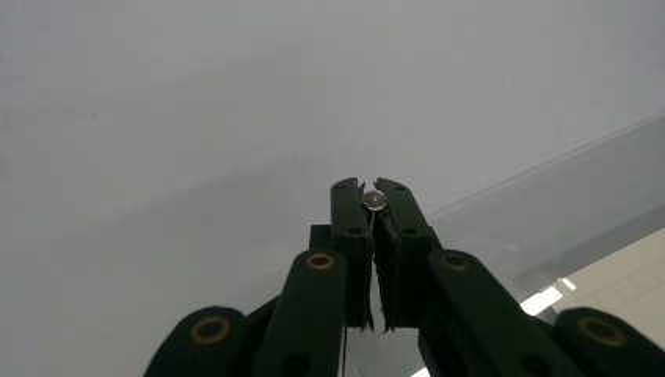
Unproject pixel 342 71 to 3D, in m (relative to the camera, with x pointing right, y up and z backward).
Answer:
(0.005, 0.065, -0.189)

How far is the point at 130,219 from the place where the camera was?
14.4cm

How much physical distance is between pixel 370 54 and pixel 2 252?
0.194 meters

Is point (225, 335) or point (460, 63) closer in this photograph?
point (225, 335)

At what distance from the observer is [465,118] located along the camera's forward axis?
0.185 m

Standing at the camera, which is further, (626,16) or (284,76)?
(626,16)

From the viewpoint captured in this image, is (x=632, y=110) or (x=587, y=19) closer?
(x=632, y=110)

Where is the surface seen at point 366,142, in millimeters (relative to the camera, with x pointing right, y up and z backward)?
(17, 23, -172)

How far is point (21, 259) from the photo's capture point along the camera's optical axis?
0.435 ft

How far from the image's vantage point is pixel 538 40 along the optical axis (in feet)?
0.715

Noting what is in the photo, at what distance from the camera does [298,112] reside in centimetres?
17.5

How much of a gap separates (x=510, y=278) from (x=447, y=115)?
89mm

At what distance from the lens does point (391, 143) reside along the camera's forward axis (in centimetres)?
17.3

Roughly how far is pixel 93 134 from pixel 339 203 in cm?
13.3

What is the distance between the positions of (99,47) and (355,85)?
136 millimetres

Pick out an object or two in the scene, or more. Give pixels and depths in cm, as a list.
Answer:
- small upright pin (375, 201): 9.8 cm

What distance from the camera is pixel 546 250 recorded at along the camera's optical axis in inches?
6.25

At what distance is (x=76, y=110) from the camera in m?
0.161
